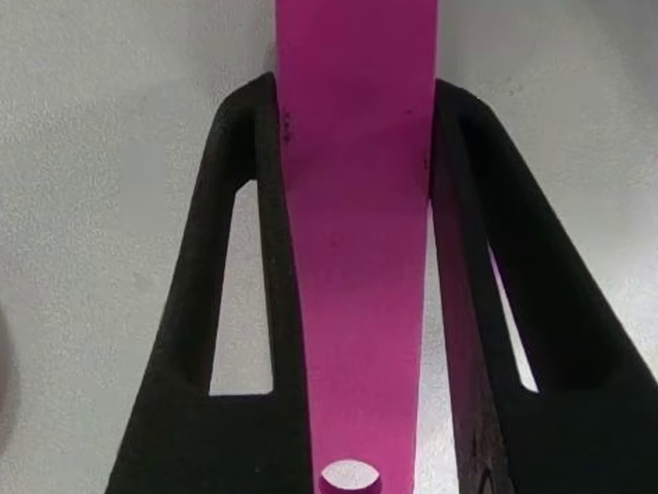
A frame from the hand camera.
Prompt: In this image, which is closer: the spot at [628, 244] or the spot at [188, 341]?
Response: spot at [188, 341]

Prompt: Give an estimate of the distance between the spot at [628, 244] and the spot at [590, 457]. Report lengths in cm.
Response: 6.9

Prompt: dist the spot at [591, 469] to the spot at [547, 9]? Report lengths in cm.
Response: 6.7

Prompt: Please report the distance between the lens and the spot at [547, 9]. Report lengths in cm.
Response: 12.0

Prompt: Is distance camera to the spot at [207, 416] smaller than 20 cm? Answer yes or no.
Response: yes

